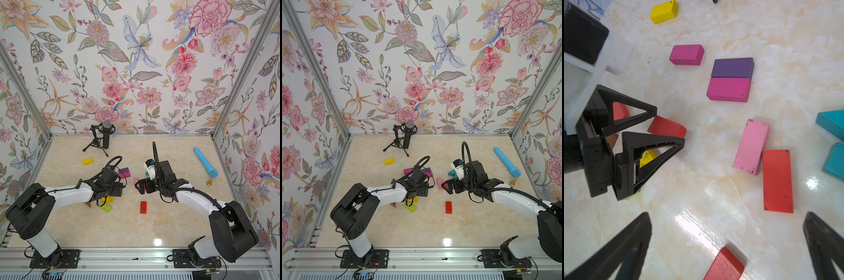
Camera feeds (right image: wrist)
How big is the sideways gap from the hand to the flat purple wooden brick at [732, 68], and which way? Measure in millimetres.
right by 7 millimetres
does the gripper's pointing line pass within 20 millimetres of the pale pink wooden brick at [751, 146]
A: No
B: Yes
A: No
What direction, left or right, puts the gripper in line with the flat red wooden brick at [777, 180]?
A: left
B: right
B: right
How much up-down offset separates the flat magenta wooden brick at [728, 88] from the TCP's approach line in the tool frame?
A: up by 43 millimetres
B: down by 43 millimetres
A: up by 43 millimetres
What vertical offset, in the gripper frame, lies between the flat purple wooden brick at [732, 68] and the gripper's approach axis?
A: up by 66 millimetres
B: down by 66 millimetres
A: up by 66 millimetres
